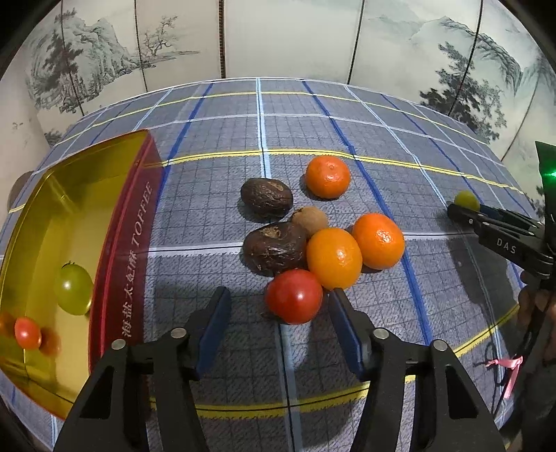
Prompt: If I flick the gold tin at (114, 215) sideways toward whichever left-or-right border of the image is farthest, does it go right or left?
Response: Right.

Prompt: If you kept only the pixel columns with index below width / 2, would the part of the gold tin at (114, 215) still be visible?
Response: Yes.

